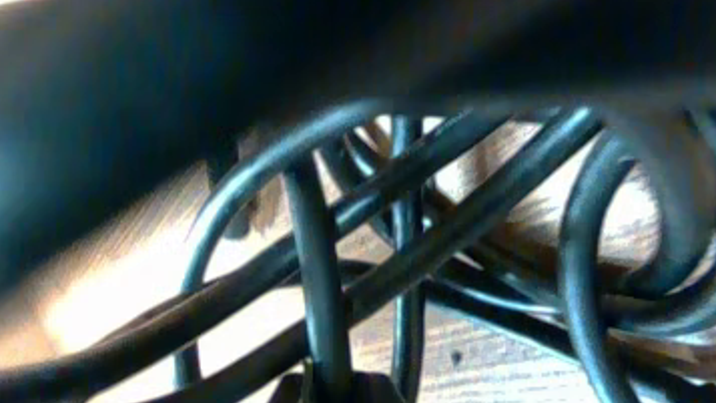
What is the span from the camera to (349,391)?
0.293 feet

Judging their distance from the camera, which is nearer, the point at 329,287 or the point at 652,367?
the point at 329,287

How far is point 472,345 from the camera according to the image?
0.155 metres

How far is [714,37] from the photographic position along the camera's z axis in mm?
64

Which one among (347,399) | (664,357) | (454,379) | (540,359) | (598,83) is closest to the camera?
(598,83)

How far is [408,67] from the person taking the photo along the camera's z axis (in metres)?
0.062

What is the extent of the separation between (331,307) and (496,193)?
1.43 inches

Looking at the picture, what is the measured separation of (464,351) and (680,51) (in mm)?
106

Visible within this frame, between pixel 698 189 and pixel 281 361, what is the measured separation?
6.8 cm

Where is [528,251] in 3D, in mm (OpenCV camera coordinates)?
(33, 10, 128)

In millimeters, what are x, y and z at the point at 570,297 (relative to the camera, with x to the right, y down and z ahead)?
(34, 15, 107)

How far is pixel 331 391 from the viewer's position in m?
0.089

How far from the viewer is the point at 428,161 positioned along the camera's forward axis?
0.121 metres

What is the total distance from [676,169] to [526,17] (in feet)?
0.134

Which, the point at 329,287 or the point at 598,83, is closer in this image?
the point at 598,83

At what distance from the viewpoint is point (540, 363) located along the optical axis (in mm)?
140

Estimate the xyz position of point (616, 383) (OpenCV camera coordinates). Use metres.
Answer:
(0.042, 0.030, 0.109)

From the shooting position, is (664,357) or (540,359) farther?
(540,359)

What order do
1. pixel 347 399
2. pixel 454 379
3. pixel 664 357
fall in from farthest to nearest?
pixel 454 379, pixel 664 357, pixel 347 399

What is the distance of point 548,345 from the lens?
12.9 centimetres

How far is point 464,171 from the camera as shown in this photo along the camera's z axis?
13.5cm

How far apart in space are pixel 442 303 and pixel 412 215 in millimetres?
23
